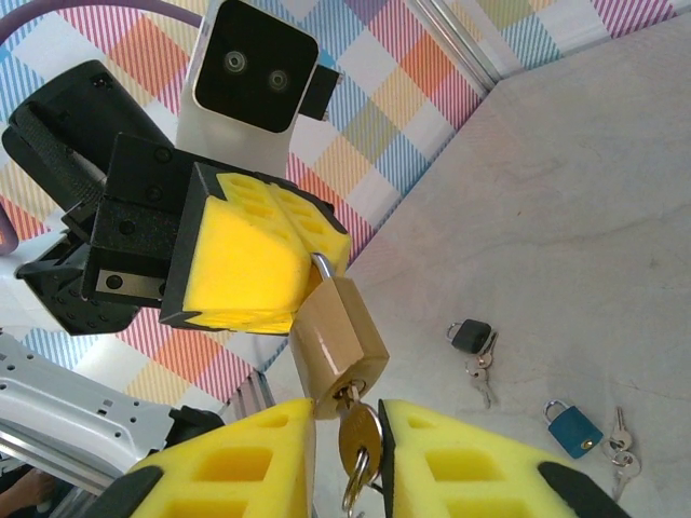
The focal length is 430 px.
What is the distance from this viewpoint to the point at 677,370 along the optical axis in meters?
0.262

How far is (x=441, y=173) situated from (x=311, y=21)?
0.348 meters

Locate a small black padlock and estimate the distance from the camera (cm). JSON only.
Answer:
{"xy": [470, 335], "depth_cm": 40.1}

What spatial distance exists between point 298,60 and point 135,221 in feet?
0.292

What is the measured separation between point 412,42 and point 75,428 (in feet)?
2.627

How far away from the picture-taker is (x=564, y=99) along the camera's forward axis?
1.906ft

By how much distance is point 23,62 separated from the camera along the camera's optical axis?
2.009 feet

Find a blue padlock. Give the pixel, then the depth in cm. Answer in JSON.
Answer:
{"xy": [572, 425], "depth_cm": 27.6}

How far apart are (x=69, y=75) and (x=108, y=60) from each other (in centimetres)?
53.3

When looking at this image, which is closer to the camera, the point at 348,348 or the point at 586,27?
the point at 348,348

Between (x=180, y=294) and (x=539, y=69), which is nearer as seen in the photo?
(x=180, y=294)

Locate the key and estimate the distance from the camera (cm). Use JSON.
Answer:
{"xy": [358, 437], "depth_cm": 8.5}

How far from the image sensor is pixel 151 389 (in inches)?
29.07

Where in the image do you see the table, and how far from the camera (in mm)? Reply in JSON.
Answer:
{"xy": [584, 217], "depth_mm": 407}

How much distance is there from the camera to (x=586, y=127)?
1.640 feet

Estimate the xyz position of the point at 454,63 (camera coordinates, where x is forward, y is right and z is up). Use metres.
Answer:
(0.833, 0.224, 0.390)

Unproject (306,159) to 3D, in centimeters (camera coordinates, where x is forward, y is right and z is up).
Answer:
(76.6, -6.2, 18.3)

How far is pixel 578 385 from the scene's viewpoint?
0.303m

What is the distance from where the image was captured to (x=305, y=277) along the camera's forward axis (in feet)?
0.374

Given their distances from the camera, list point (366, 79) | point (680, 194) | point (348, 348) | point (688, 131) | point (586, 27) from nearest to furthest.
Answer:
1. point (348, 348)
2. point (680, 194)
3. point (688, 131)
4. point (586, 27)
5. point (366, 79)

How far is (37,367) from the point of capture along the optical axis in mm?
406

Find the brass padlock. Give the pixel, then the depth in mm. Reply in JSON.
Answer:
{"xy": [337, 344], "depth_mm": 91}
